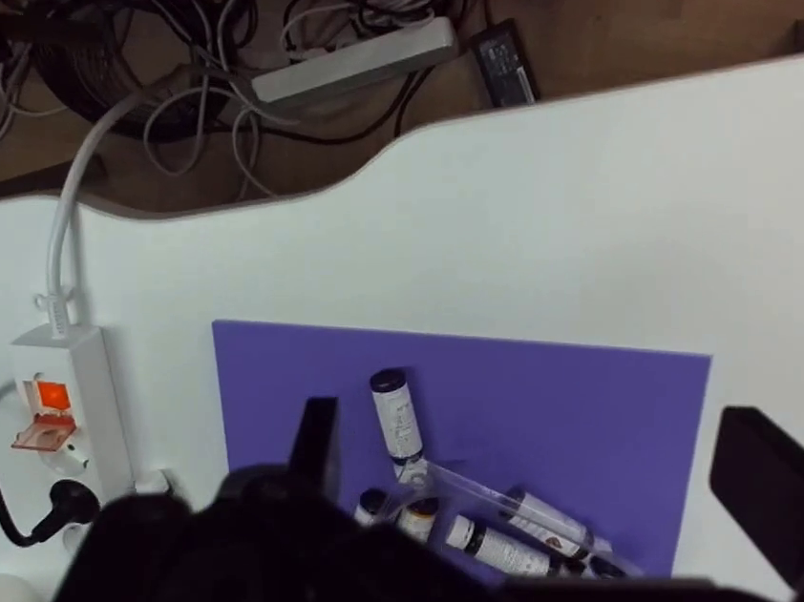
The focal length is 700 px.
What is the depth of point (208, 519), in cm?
11.5
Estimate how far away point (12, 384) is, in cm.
52.8
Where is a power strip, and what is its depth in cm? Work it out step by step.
Pixel: (411, 49)
Edge pixels: (258, 98), (455, 35)
Apparent span = √((455 - 258)² + (98 - 35)²) = 207 px
True span ≈ 31.9 cm
Depth = focal length × true span / apparent span = 700 × 31.9 / 207 = 107.9 cm
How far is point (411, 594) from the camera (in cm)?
8.5
